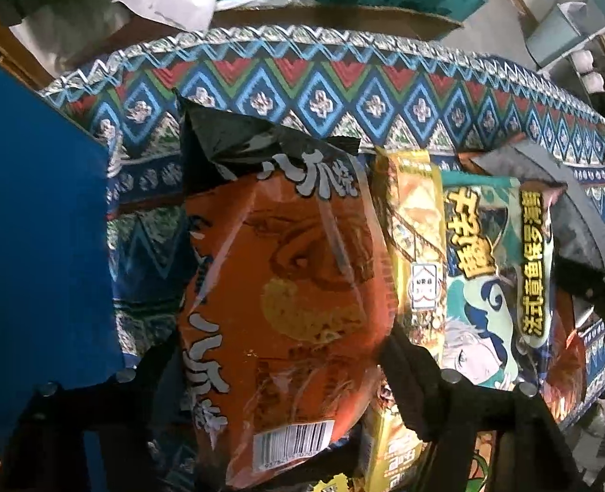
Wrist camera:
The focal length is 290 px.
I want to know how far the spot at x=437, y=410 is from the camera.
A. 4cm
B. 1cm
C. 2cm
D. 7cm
D.

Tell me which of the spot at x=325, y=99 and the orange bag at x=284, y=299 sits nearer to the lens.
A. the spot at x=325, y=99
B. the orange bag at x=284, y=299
B.

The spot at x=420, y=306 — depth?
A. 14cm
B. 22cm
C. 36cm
A.

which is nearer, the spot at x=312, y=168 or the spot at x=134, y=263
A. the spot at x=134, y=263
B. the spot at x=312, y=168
B.

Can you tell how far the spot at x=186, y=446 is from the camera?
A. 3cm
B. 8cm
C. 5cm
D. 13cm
D.

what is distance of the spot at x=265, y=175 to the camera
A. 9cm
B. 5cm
A.

